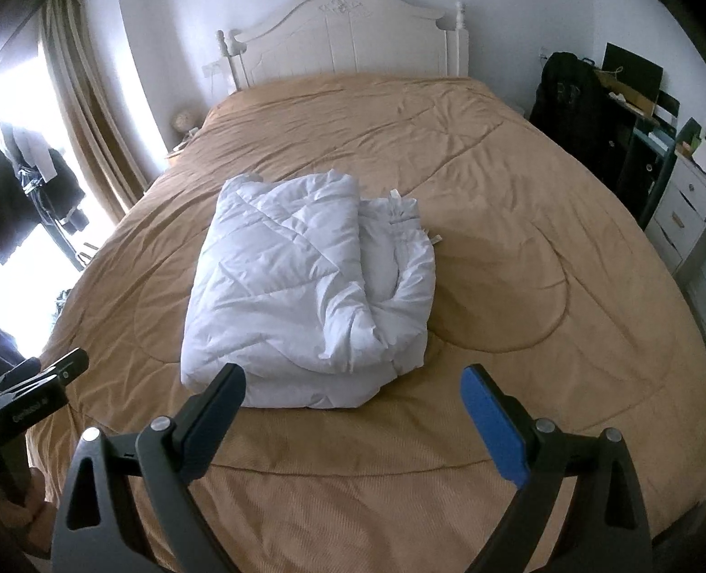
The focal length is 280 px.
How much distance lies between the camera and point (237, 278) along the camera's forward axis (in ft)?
0.91

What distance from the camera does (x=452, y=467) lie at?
21.0 centimetres

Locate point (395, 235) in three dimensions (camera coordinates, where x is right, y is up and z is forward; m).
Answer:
(0.051, 0.062, 0.332)

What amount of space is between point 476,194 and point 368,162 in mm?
252

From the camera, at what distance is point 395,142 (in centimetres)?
63.3

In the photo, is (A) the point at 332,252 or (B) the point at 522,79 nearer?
(A) the point at 332,252

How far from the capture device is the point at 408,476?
21.4 centimetres

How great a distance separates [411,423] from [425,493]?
7.4cm

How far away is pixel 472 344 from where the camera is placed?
282 mm

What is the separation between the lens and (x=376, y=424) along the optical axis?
252 mm

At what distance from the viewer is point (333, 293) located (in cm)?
25.7

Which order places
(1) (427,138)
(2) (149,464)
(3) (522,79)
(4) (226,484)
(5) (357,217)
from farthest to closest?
(3) (522,79) → (1) (427,138) → (5) (357,217) → (4) (226,484) → (2) (149,464)

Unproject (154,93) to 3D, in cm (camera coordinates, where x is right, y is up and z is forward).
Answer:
(-114.9, 112.9, 102.0)

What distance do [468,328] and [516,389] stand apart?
3.56 inches

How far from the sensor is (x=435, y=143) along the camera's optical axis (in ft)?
1.99

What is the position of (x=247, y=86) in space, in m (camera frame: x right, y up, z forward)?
(-0.615, 1.182, 1.252)

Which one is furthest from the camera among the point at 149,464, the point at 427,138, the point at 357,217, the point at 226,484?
the point at 427,138

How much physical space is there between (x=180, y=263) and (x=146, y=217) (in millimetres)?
299

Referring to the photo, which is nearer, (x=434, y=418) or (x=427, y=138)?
(x=434, y=418)

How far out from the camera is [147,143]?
118.3 cm

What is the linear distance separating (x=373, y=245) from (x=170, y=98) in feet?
5.98

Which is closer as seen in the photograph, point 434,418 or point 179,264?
point 434,418

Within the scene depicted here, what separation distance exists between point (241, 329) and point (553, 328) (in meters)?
0.34
